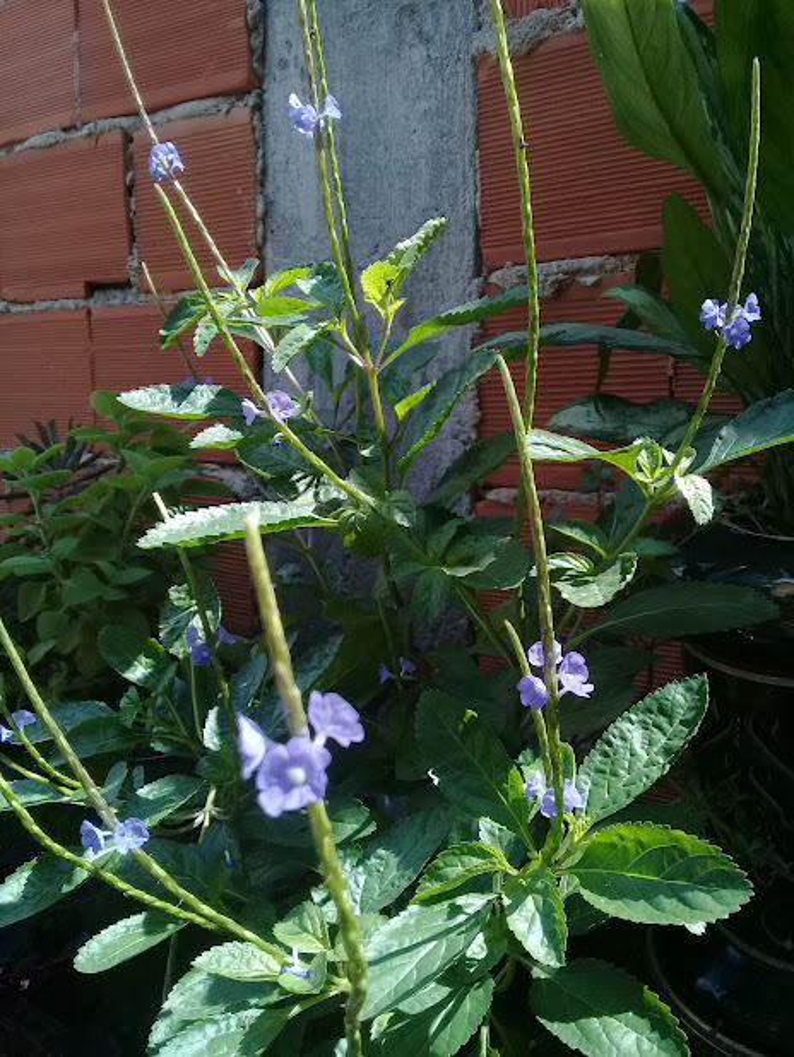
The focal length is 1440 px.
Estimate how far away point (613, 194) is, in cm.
89.2
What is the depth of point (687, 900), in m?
0.55
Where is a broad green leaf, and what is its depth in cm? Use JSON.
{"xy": [230, 524], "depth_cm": 63.1}
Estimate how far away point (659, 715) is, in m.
0.65
